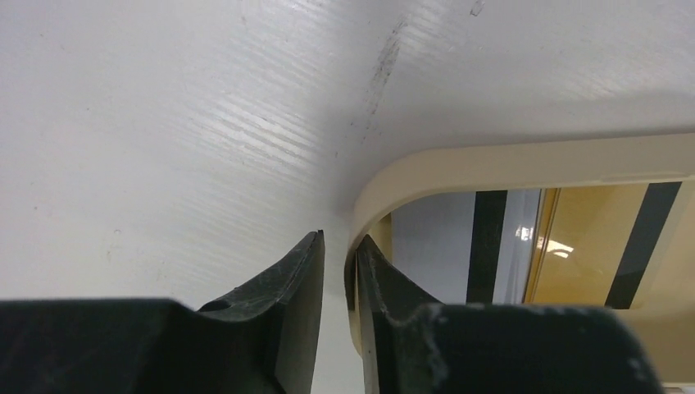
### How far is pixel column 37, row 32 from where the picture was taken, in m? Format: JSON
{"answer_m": 0.14}

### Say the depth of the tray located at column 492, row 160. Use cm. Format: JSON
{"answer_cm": 13}

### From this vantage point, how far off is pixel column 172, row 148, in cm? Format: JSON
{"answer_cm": 16}

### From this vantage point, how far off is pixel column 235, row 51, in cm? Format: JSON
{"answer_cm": 14}

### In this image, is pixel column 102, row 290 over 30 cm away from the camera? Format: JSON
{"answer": false}

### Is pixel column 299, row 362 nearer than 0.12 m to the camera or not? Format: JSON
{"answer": true}

